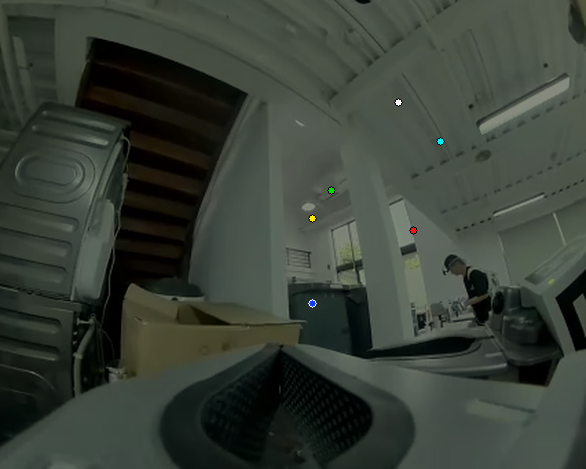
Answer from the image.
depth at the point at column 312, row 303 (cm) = 121
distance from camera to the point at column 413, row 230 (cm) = 597
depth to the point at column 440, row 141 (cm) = 215
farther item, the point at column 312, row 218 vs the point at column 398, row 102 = point at column 312, row 218
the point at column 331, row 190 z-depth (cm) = 617
